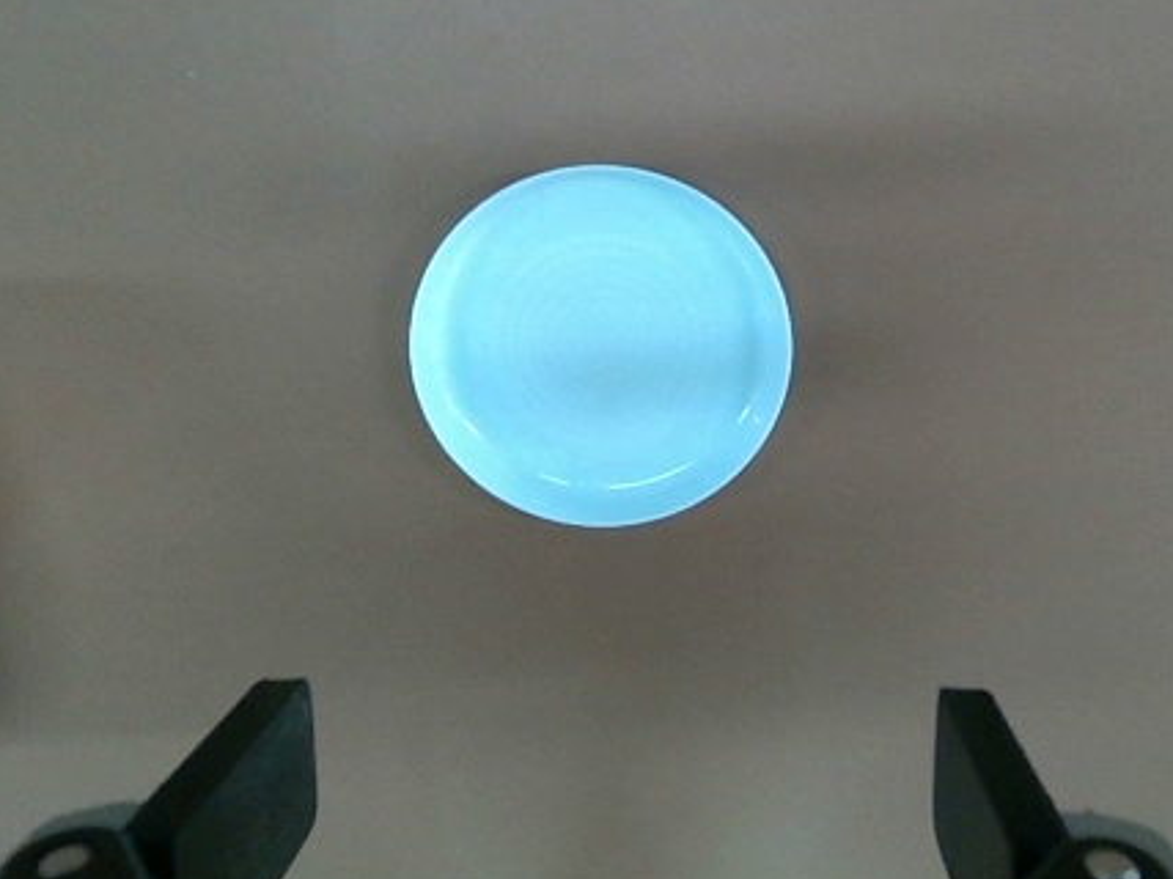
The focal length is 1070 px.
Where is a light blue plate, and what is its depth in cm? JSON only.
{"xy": [602, 344], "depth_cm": 52.6}
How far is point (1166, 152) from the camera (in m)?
0.516
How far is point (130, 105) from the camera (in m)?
0.483
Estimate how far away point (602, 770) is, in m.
0.605
